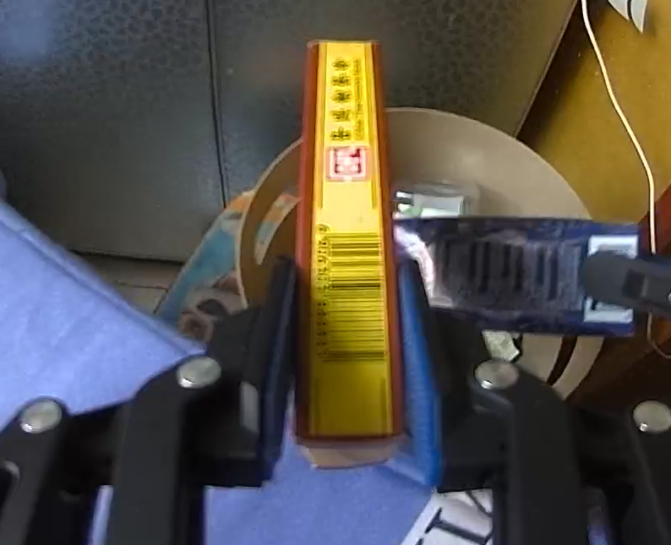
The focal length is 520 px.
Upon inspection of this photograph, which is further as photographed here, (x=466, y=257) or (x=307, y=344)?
(x=466, y=257)

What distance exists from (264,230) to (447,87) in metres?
0.334

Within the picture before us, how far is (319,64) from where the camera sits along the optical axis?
14.5cm

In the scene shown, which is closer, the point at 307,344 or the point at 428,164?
the point at 307,344

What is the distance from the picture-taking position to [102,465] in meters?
0.069

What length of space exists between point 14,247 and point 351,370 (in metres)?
0.176

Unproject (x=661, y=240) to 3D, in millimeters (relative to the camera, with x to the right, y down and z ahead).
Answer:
(260, -13, 361)

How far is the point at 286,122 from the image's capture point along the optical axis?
1.909ft

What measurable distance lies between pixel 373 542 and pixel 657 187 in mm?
371

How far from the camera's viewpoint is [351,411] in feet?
0.327

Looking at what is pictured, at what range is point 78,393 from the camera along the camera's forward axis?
0.576 ft

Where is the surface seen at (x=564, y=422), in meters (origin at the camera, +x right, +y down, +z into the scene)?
(0.032, 0.023, 0.069)

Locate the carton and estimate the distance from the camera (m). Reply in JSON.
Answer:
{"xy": [349, 226], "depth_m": 0.120}

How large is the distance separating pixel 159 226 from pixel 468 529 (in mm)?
685

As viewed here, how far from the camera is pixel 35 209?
732 mm

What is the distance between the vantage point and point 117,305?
0.652ft

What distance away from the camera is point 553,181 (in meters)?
0.315

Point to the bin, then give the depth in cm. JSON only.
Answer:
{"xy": [471, 144], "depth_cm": 33.6}

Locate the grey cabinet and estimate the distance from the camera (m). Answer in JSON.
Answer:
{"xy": [82, 25], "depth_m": 0.448}

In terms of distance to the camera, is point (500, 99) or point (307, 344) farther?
point (500, 99)
